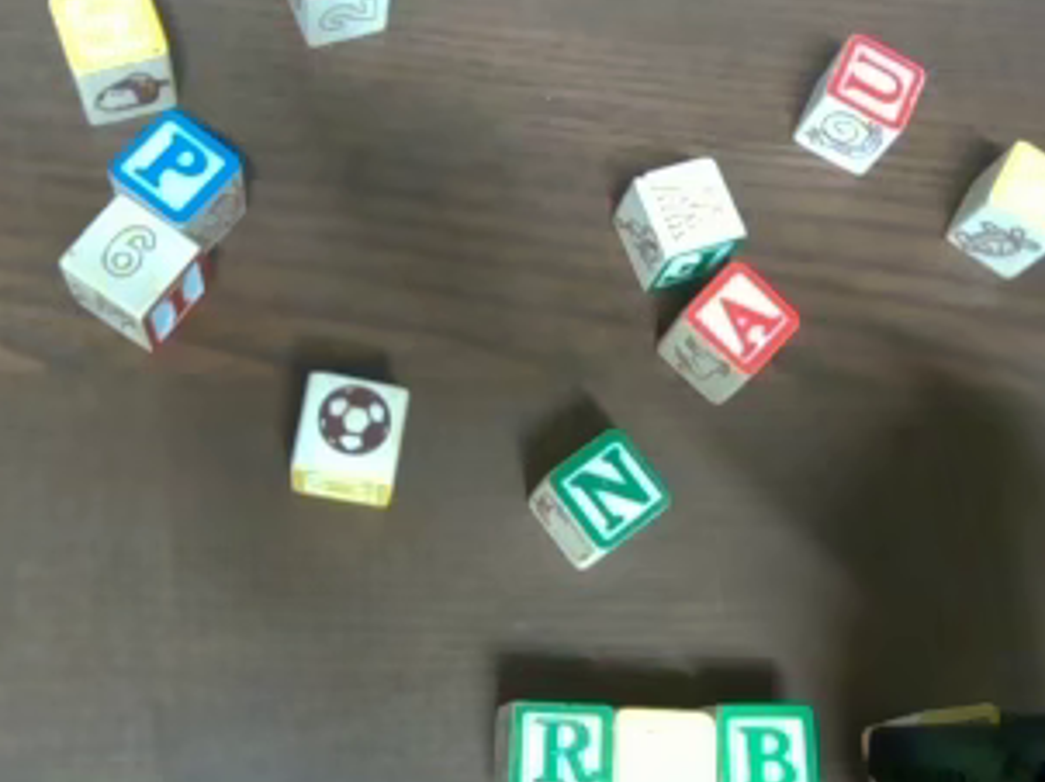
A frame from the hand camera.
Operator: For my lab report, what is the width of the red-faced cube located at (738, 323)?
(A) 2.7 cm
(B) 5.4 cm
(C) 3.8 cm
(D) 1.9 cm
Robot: (C)
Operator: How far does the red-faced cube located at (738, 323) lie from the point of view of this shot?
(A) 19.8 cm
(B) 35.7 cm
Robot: (B)
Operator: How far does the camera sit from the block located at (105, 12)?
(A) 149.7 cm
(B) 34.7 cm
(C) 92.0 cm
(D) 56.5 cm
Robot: (B)
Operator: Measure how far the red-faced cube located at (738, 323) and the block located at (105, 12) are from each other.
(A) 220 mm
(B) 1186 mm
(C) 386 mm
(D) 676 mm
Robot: (A)
